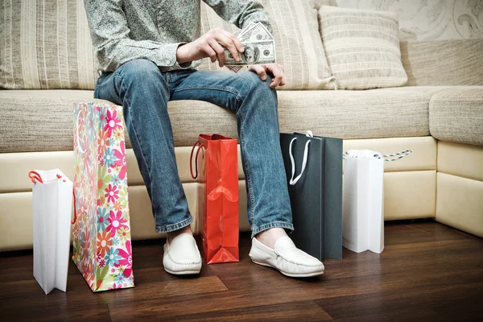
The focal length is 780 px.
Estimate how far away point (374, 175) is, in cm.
235.4
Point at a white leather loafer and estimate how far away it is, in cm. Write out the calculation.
Pixel: (286, 258)
Edges: (251, 247), (323, 270)
Size in pixels = sqrt((323 - 251)^2 + (270 - 247)^2) = 76 px
Actual size: about 20.5 cm
Depth = focal length * actual size / size in pixels = 780 * 20.5 / 76 = 210.4 cm
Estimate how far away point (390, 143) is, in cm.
265.1
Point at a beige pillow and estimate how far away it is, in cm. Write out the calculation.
Pixel: (362, 47)
Edges: (323, 6), (398, 85)
Size in pixels = sqrt((398 - 323)^2 + (85 - 6)^2) = 109 px
Actual size: about 45.1 cm
Depth = focal length * actual size / size in pixels = 780 * 45.1 / 109 = 322.7 cm
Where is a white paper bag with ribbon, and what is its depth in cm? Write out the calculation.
Pixel: (51, 227)
Edges: (51, 171), (51, 290)
Size in pixels = 290 - 171 = 119 px
Actual size: about 30.9 cm
Depth = focal length * actual size / size in pixels = 780 * 30.9 / 119 = 202.5 cm
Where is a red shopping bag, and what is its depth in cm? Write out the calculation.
Pixel: (217, 196)
Edges: (214, 134), (220, 262)
Size in pixels = sqrt((220 - 214)^2 + (262 - 134)^2) = 128 px
Actual size: about 36.6 cm
Depth = focal length * actual size / size in pixels = 780 * 36.6 / 128 = 223.0 cm
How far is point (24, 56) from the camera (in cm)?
277.6
